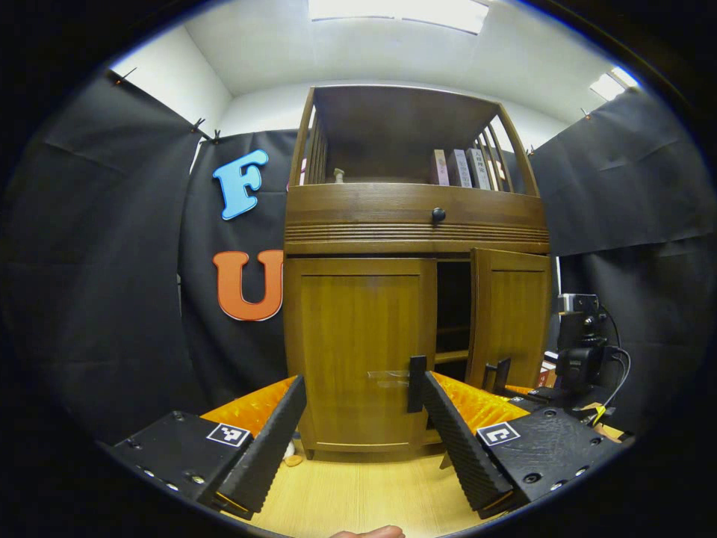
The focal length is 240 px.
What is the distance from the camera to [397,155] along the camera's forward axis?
829mm

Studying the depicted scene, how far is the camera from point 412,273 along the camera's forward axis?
1.312 ft

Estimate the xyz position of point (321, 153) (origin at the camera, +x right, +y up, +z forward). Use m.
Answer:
(-0.125, 0.426, 0.690)

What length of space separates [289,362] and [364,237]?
11.22 inches

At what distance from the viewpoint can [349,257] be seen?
0.403 m

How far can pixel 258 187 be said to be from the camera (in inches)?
34.22

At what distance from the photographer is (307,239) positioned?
403 mm

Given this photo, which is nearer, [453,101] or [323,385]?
[323,385]

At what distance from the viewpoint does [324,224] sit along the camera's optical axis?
0.409m

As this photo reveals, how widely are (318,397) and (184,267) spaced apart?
757mm

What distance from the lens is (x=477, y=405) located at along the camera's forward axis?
9.0 cm

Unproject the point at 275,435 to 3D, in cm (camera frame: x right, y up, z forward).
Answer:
(-3.9, -8.4, 7.7)

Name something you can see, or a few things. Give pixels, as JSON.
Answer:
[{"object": "wooden bench", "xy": [358, 493]}]

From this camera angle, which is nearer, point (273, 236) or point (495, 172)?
point (495, 172)

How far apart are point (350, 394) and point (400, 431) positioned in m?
0.158

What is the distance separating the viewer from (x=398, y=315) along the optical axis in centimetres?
40.0

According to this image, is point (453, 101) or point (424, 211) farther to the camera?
point (453, 101)

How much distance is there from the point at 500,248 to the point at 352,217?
0.287 meters
